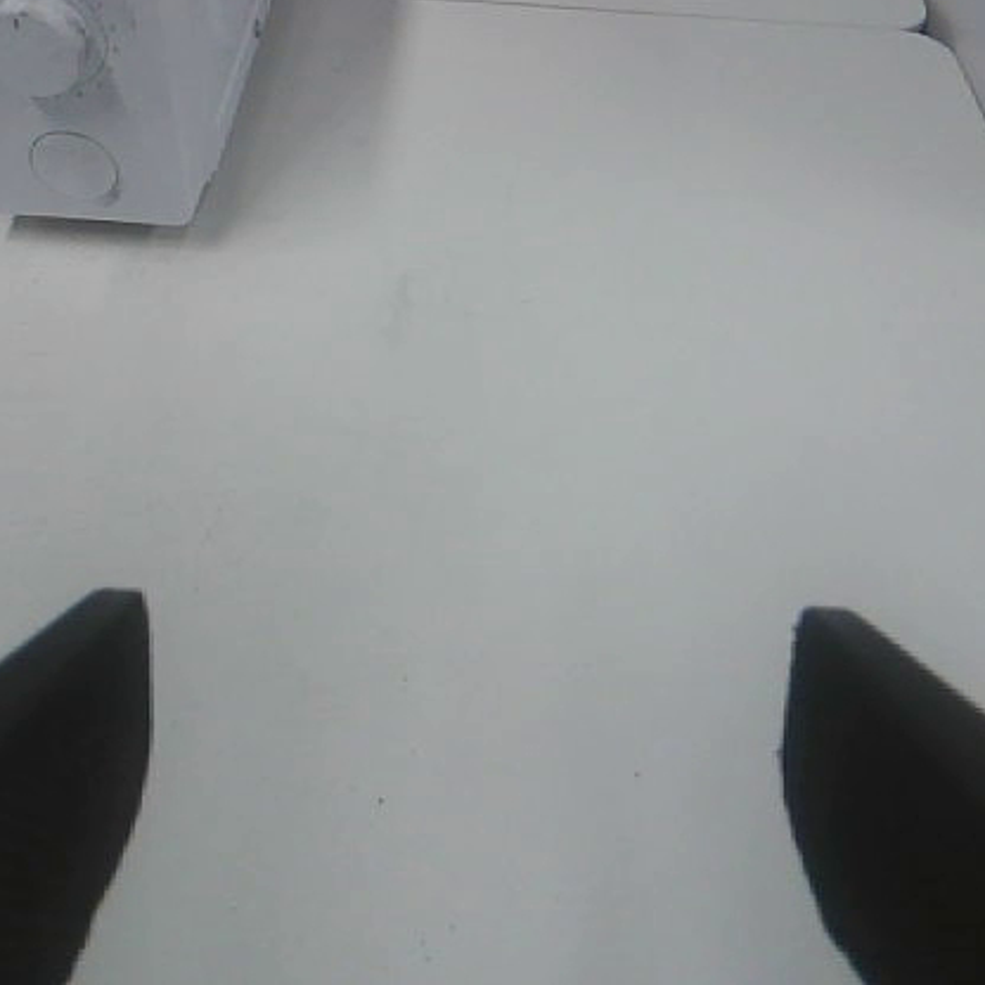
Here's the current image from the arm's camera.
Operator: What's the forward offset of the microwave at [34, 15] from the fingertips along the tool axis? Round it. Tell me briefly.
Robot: Around 36 cm to go.
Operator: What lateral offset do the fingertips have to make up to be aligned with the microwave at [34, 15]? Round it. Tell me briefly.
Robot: Probably 16 cm left.
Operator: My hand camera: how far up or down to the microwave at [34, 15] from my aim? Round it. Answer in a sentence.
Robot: The microwave at [34, 15] is 4 cm up.
